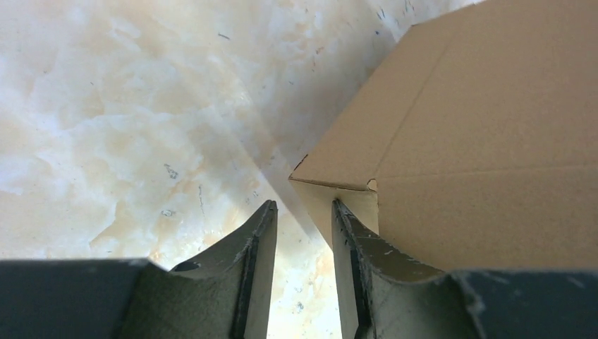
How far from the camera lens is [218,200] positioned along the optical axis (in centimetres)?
20.1

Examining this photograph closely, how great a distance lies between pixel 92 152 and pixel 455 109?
186 millimetres

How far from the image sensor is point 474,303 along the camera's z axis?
0.101 ft

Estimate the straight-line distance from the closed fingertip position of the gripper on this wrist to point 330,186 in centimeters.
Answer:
1.7

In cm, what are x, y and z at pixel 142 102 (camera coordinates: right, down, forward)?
(-9.2, -3.8, 17.3)

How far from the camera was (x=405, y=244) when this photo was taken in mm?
113

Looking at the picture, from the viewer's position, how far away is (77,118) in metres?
0.16

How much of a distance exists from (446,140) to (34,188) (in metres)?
0.20

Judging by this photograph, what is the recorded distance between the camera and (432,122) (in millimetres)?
139

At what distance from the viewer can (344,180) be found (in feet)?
0.47

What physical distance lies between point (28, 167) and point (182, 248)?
3.52 inches

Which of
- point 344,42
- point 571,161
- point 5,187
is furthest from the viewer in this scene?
point 344,42

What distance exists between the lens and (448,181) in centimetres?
11.3

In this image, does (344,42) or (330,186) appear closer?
(330,186)

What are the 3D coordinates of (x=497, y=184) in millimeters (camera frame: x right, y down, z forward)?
(68, 5, 105)

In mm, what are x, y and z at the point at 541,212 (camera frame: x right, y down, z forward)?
(76, 14, 96)

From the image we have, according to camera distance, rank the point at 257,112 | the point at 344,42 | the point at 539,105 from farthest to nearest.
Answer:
the point at 344,42 > the point at 257,112 > the point at 539,105

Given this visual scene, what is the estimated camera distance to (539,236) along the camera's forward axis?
3.68 inches

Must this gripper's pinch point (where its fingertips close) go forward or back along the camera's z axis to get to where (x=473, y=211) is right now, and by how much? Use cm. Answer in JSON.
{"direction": "back", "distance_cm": 4.4}

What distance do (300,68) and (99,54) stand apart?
0.404ft

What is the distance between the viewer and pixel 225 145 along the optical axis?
20.0cm

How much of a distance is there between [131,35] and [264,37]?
0.264 feet

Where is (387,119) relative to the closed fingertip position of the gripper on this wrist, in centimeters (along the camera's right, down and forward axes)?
(4.4, -4.6, 1.2)

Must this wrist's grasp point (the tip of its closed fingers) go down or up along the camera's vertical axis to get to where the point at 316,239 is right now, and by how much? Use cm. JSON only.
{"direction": "down", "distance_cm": 3.7}

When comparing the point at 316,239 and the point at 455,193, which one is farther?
the point at 316,239

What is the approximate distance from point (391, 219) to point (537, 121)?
2.58 inches

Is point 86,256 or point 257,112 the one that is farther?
point 257,112
